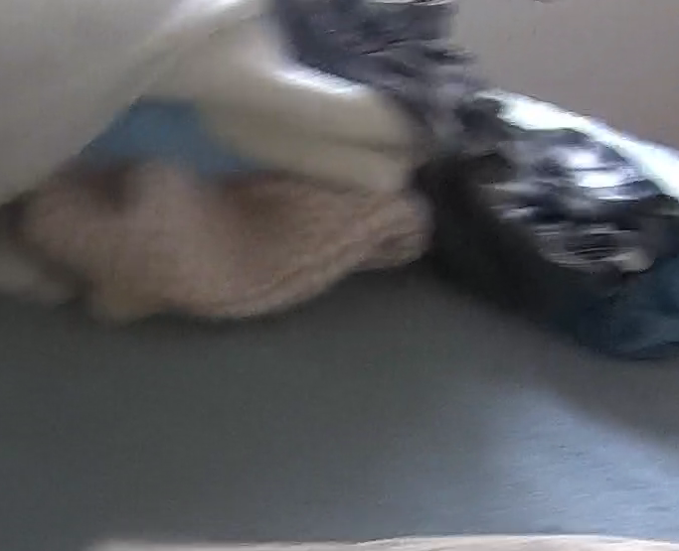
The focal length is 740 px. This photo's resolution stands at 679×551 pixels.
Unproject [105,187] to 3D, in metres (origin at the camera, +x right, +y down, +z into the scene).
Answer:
(-0.113, -0.046, 0.351)

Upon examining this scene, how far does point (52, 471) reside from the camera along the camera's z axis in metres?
0.255

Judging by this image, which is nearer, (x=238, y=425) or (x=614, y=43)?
(x=238, y=425)

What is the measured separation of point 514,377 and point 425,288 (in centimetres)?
7.6

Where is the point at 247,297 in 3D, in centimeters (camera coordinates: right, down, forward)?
(-4.3, 1.0, 34.8)

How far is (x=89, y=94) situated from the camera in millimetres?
338

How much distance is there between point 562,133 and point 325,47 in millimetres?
178

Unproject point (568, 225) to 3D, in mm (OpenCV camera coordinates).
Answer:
(131, -32, 412)

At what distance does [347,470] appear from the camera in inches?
11.42

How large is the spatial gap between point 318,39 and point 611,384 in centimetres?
23.9

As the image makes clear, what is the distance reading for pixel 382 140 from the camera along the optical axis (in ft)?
1.227

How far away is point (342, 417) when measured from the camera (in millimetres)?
315

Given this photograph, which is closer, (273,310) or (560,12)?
(273,310)

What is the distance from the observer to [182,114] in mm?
369

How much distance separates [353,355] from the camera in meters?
0.352

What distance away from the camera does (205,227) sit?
1.161 ft

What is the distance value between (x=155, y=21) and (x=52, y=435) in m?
0.201

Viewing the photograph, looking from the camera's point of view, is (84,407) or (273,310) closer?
(84,407)

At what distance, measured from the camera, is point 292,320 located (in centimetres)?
36.3

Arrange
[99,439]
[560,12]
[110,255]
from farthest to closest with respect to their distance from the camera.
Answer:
[560,12], [110,255], [99,439]

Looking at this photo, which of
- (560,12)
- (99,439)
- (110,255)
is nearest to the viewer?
(99,439)

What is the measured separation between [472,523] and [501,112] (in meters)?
0.255

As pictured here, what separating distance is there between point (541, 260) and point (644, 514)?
148mm
